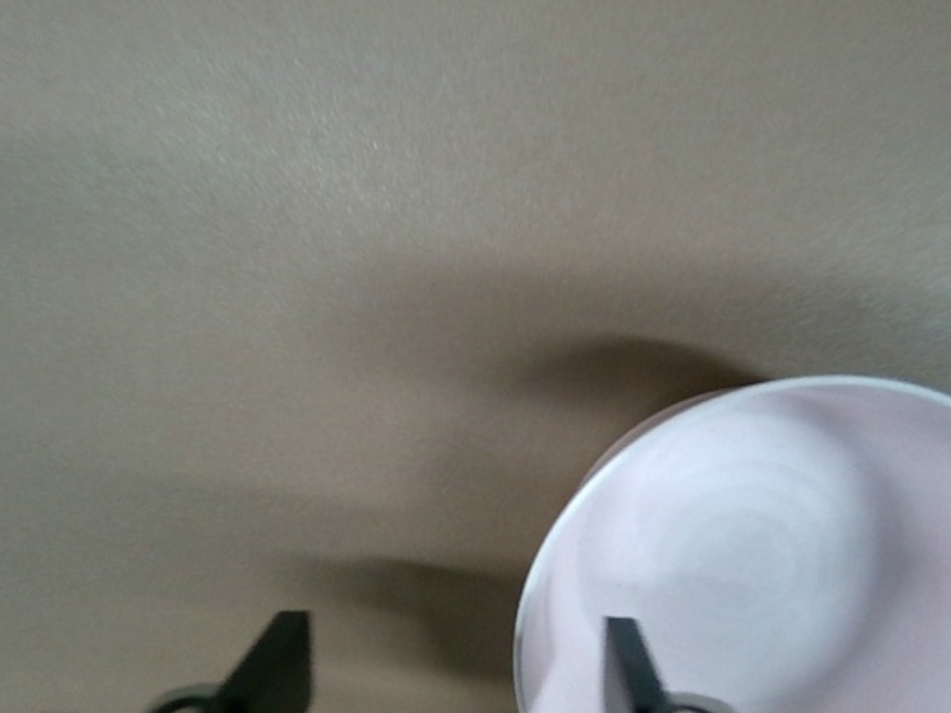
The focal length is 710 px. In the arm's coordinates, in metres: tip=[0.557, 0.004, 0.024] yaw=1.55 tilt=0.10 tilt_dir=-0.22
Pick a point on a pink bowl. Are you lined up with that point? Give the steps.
Pink bowl: at (805, 564)
Where the gripper would land: (463, 621)
Gap right in the picture ≈ 0.089 m
Gap up in the picture ≈ 0.016 m
Picture right, in the arm's axes = (cos(yaw), sin(yaw)) = (cos(1.55), sin(1.55)) = (0.021, 1.000)
Picture up, in the arm's axes = (-sin(yaw), cos(yaw)) = (-1.000, 0.021)
Move = gap right × picture right + gap up × picture up = 0.089 × (0.021, 1.000) + 0.016 × (-1.000, 0.021) = (-0.014, 0.089) m
New position = tip + move = (0.557, 0.004) + (-0.014, 0.089) = (0.543, 0.093) m
Distance to move = √((-0.014)² + 0.089²) = 0.090 m
Lined up (within 0.02 m)? 0.090 ≥ 0.02, so no
